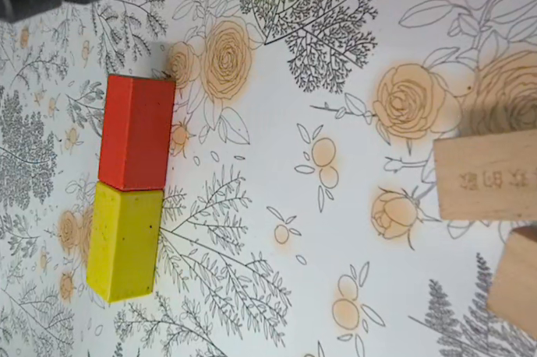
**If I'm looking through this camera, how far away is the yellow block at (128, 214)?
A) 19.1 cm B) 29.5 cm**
B) 29.5 cm

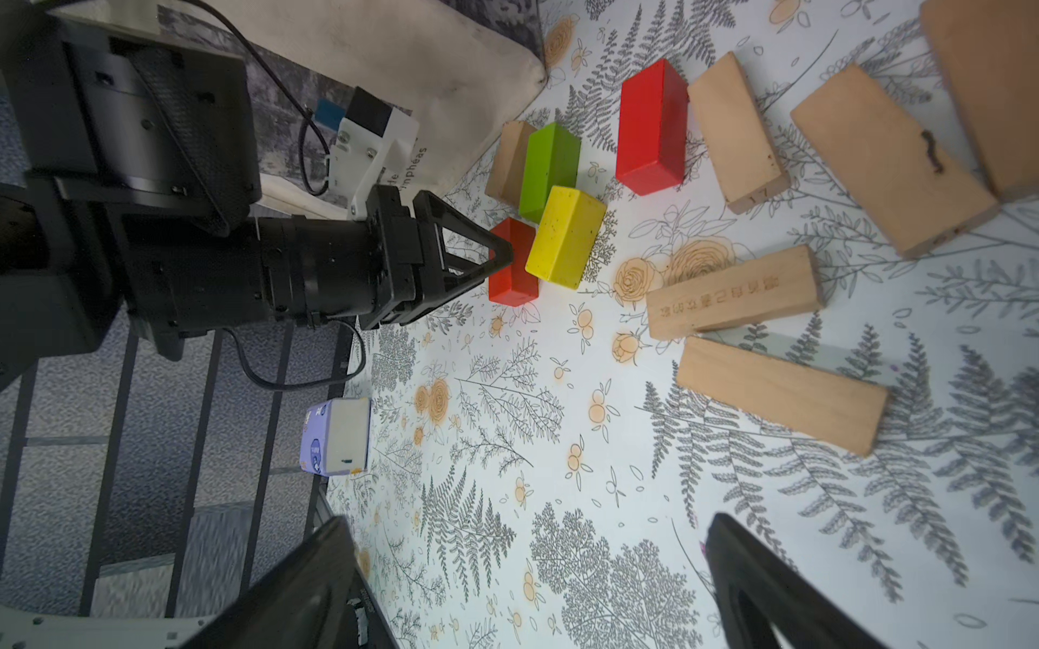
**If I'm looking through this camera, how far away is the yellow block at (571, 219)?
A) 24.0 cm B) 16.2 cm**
A) 24.0 cm

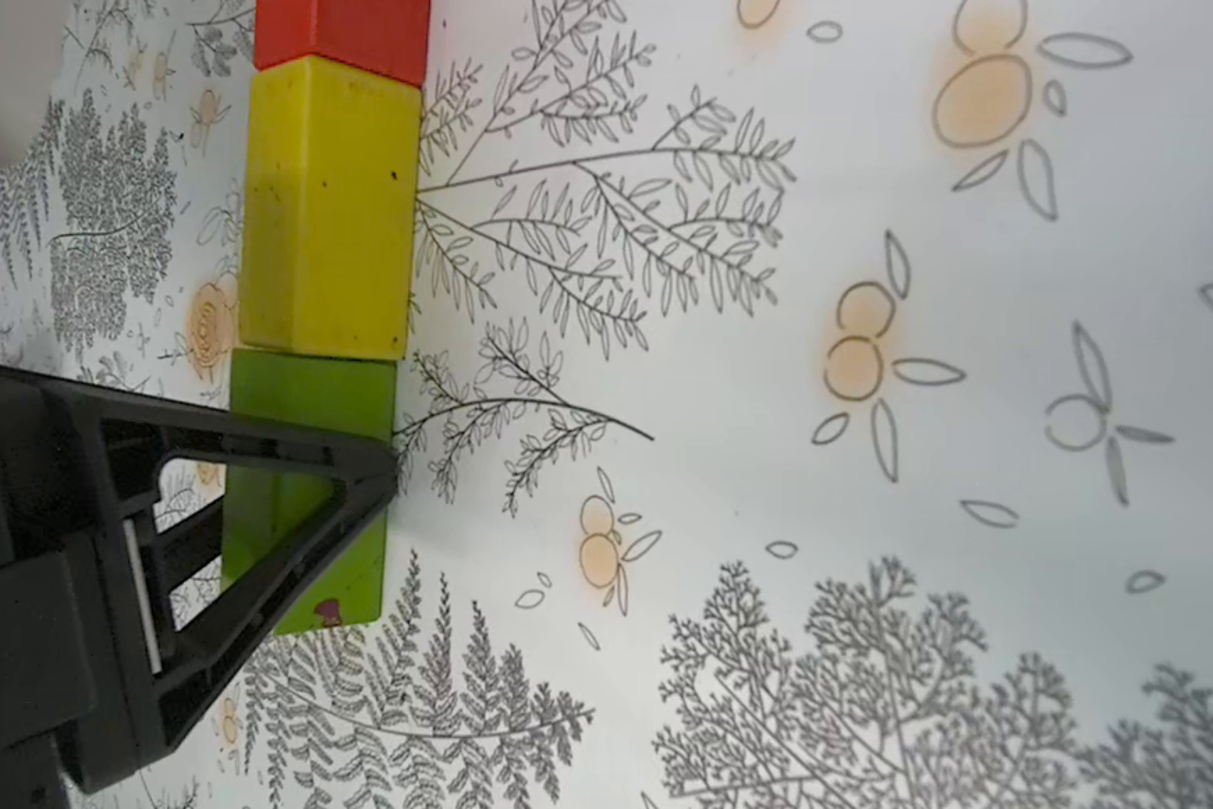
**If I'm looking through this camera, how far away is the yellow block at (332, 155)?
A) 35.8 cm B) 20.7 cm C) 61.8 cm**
B) 20.7 cm

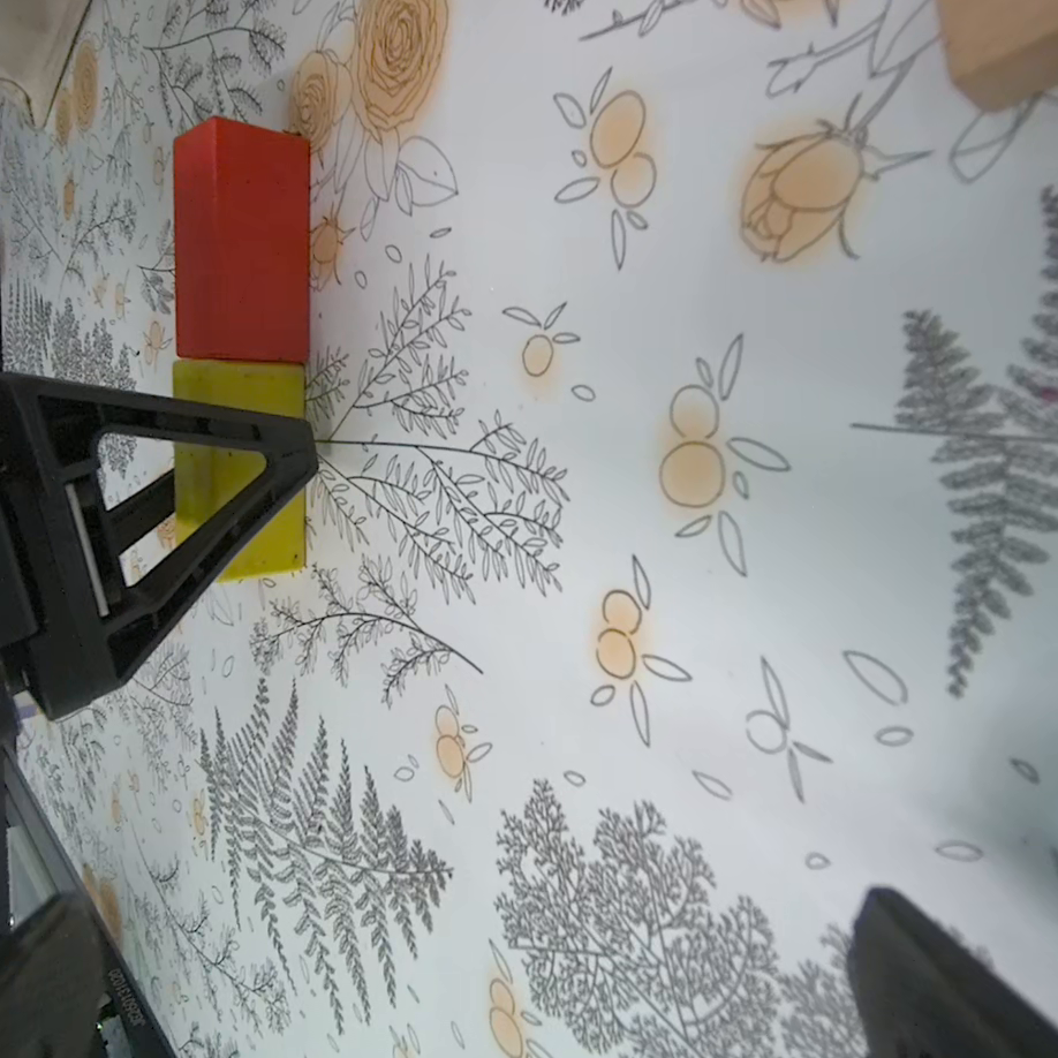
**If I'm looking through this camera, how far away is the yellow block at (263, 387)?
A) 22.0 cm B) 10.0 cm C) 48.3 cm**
A) 22.0 cm

